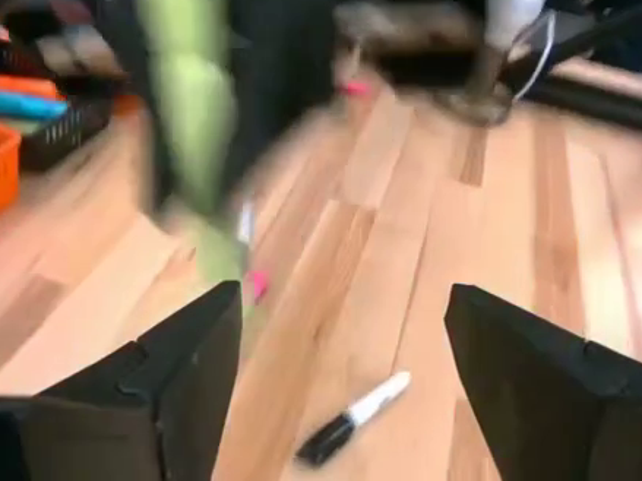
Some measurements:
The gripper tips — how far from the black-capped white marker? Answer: approx. 183 mm
